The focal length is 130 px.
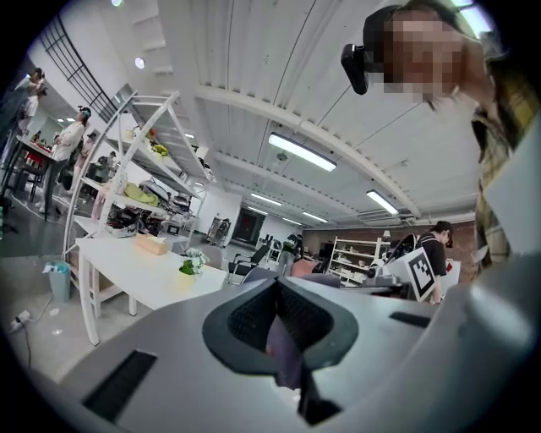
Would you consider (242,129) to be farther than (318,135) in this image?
Yes

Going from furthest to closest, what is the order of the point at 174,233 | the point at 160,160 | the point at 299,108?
1. the point at 174,233
2. the point at 299,108
3. the point at 160,160

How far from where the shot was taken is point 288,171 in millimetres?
3295

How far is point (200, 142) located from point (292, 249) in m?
3.44

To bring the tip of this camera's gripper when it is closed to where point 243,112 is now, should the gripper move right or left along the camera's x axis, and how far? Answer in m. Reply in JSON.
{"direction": "left", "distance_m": 0.543}

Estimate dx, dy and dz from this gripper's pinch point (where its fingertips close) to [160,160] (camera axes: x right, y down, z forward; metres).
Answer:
(-1.119, -0.601, 0.836)

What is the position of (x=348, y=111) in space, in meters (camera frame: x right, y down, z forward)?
(0.999, -1.408, 1.279)

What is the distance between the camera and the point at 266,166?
3370mm

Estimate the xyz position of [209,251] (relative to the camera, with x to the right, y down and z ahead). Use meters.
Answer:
(-0.835, 0.457, 1.517)

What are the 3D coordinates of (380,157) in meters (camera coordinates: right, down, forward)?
(1.887, -1.036, 1.755)

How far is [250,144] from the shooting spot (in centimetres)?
264.1

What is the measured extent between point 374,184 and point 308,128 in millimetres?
2105

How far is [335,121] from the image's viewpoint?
1.52 metres

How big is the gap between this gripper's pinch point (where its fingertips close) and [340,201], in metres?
4.49

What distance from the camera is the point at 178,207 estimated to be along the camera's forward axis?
5.876 feet

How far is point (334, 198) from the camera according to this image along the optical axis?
3891 millimetres

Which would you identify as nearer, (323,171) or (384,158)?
(384,158)

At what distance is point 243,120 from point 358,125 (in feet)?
6.37

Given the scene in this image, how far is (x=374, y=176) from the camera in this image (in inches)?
78.83

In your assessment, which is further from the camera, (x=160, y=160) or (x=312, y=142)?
(x=312, y=142)

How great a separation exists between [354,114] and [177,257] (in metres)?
2.52

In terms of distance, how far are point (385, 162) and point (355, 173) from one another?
0.69 metres

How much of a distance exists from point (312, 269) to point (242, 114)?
3844mm

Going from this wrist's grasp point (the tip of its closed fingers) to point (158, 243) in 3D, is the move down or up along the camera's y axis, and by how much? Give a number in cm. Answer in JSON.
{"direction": "down", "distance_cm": 12.7}

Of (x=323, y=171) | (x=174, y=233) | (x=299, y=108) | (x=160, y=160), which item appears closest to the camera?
(x=160, y=160)

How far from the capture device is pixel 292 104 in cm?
147.6

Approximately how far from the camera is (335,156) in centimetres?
219.5
